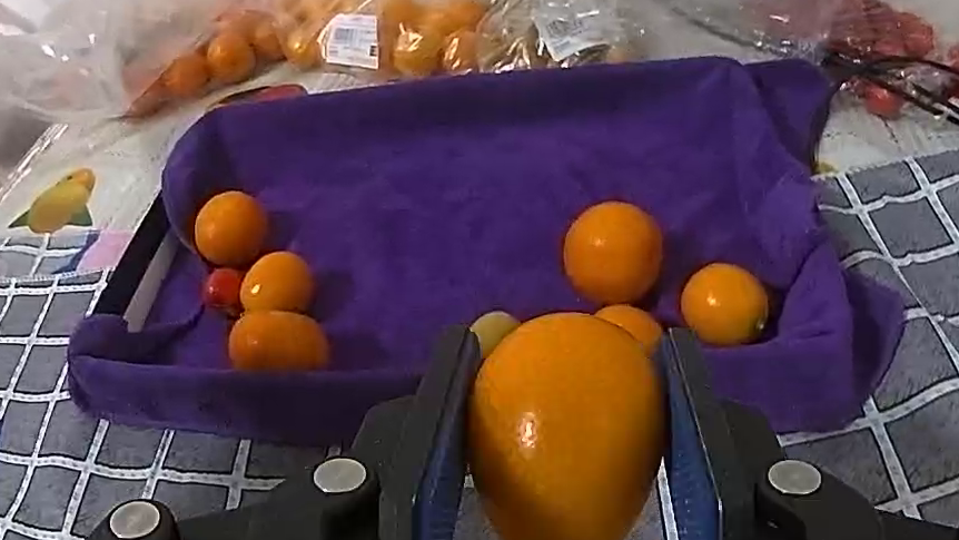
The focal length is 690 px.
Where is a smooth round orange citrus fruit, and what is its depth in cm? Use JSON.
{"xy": [723, 301], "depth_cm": 24.9}
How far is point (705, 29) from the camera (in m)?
0.41
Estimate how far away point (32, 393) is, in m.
0.27
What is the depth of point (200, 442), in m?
0.25
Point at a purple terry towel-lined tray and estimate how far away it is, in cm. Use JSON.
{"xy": [427, 200], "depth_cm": 35.6}
